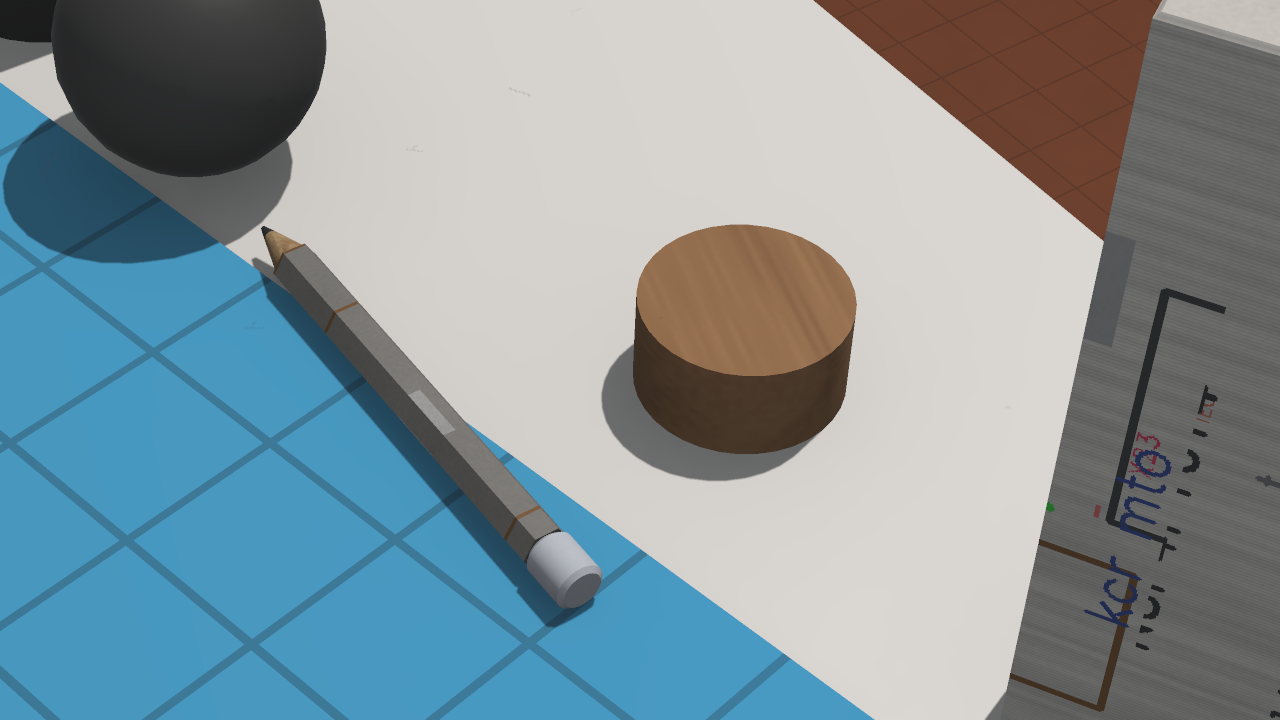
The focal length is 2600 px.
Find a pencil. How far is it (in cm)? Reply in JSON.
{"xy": [437, 425], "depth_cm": 49.4}
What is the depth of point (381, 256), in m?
0.543
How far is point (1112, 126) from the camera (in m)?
1.744
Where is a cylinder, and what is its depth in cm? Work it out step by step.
Pixel: (743, 338)
Edges: (634, 334), (851, 344)
Apparent span = sqrt((851 - 634)^2 + (344 - 334)^2) = 217 px
Physical span ≈ 4.2 cm
Depth = focal length * physical span / apparent span = 2600 * 4.2 / 217 = 50.3 cm
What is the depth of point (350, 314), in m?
0.515
